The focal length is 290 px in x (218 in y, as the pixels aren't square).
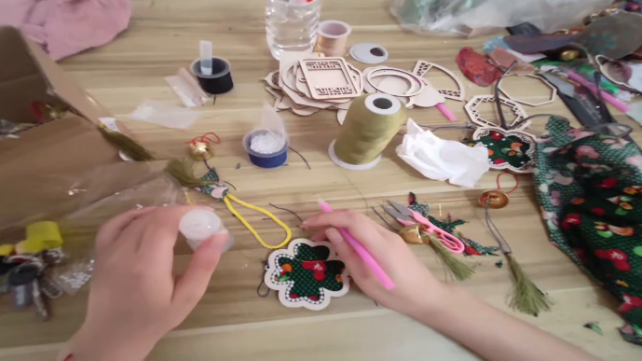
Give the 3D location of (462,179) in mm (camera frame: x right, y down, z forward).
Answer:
(156, -2, 336)

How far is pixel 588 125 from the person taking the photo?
408 mm

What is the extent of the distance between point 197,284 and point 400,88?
1.217 ft

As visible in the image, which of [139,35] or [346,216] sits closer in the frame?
[346,216]

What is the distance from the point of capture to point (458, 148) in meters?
0.347

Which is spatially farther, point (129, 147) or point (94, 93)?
point (94, 93)

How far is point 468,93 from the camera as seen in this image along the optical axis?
41.4 cm

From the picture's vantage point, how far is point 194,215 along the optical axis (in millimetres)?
179

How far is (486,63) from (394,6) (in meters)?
0.196

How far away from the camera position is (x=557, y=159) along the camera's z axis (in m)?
0.364

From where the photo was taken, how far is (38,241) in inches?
10.20

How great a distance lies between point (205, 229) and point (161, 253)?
0.038 meters

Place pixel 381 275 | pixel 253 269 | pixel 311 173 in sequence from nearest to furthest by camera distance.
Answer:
pixel 381 275 → pixel 253 269 → pixel 311 173

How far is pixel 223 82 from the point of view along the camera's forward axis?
36.7 centimetres

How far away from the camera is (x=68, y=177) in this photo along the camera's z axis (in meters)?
0.216

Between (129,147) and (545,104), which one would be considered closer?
(129,147)

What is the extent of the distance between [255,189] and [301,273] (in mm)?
124

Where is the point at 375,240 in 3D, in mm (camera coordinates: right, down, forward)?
(42, 62, 233)

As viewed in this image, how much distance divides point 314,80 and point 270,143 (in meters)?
0.126

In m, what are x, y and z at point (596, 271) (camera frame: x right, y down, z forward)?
(0.267, 0.117, 0.307)

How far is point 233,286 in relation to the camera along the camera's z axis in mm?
272

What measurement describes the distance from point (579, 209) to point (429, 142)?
0.184m

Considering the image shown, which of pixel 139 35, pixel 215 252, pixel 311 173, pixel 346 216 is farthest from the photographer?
pixel 139 35
